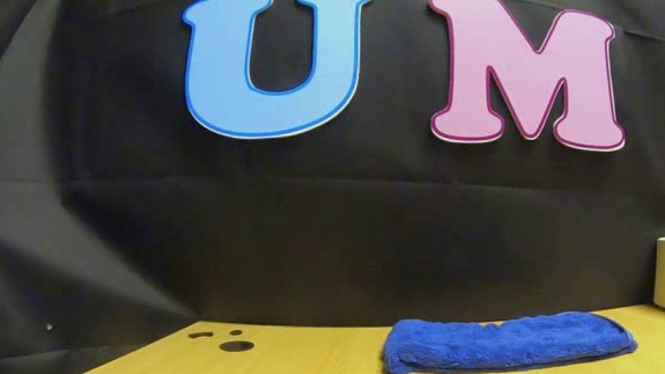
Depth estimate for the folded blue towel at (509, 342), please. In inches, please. 15.4 in
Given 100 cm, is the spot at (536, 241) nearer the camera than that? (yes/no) yes
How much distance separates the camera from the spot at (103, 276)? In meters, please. 0.587 m
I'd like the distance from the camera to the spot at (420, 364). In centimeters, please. 38.3 cm
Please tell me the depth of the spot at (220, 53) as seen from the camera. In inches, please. 22.4 in
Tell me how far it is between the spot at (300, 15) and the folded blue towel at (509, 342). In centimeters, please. 64.6 cm
